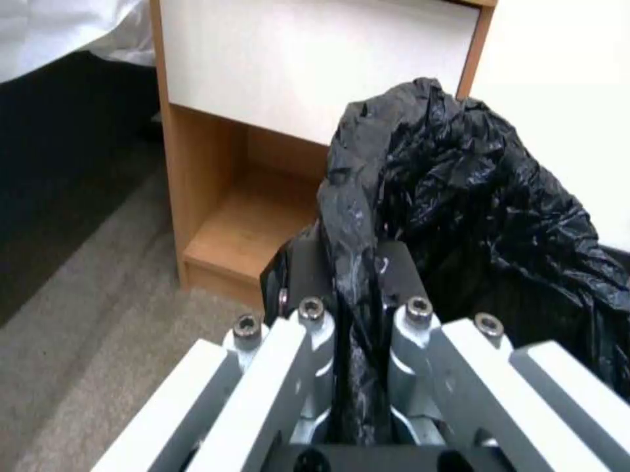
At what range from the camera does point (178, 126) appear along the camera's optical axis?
0.468 m

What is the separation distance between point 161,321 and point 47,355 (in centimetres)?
16.0

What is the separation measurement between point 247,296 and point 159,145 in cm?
53.6

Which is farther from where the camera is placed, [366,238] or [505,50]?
[505,50]

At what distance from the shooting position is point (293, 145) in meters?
0.760

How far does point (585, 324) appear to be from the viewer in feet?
0.438

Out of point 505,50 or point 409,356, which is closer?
point 409,356

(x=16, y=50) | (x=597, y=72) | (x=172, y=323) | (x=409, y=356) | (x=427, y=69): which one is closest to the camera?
(x=409, y=356)

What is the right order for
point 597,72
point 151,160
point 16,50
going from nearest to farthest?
point 16,50 < point 597,72 < point 151,160

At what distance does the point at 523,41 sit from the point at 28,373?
956mm

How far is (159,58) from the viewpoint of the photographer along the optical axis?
1.319 ft

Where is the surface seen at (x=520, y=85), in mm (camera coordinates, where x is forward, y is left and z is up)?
(668, -434, 237)

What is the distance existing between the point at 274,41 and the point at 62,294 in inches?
19.80

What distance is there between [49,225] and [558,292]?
831mm

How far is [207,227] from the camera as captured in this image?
60.9 centimetres

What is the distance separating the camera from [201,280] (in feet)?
1.948

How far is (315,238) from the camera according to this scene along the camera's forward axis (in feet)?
0.392

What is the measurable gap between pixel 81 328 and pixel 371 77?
534 mm

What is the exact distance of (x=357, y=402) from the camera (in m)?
0.093

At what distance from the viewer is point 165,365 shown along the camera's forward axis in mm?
501

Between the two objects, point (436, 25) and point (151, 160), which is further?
point (151, 160)

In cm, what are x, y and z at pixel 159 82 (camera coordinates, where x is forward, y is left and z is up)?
(42.1, 20.3, 15.2)

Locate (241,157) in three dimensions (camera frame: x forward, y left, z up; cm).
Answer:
(74.2, 16.6, 13.6)
